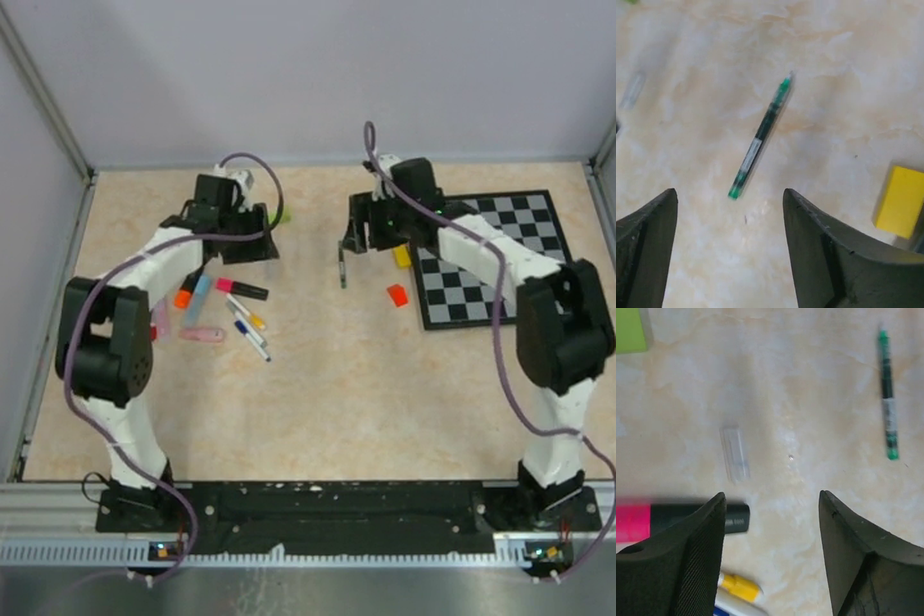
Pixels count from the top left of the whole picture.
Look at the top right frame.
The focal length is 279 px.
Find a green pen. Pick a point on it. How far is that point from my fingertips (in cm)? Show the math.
Where the fingertips would meet: pixel (730, 194), depth ≈ 14.9 cm
Green pen: pixel (758, 138), depth ≈ 24.9 cm
Ahead = object depth - fingertip depth = 24.9 - 14.9 = 10.0 cm
Right of the fingertips ≈ 2.2 cm
Down from the fingertips ≈ -3.6 cm
Straight-line distance = sqrt(ahead^2 + right^2 + down^2) = sqrt(10.0^2 + 2.2^2 + (-3.6)^2) = 10.9 cm
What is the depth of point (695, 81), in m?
0.27
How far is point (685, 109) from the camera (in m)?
0.28
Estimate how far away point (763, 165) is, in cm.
25.2
